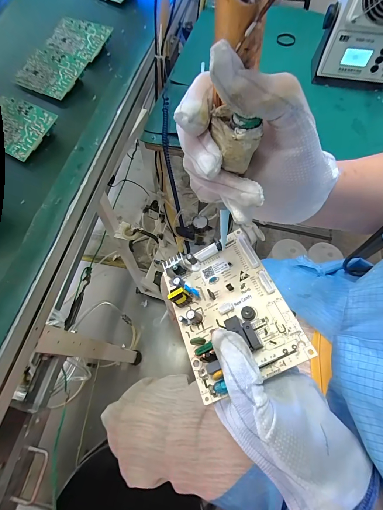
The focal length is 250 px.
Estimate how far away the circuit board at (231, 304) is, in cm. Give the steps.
Edges: (208, 246), (266, 379)
True span ≈ 13.4 cm
Span in the image = √((266 − 208)² + (379 − 246)²) = 145 px
Distance = focal length × true span / span in the image = 250 × 13.4 / 145 = 23.1 cm
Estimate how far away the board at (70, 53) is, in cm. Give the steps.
Edges: (90, 21), (35, 92)
True span ≈ 19.0 cm
Span in the image = √((90 − 35)² + (92 − 21)²) = 90 px
Distance = focal length × true span / span in the image = 250 × 19.0 / 90 = 52.8 cm
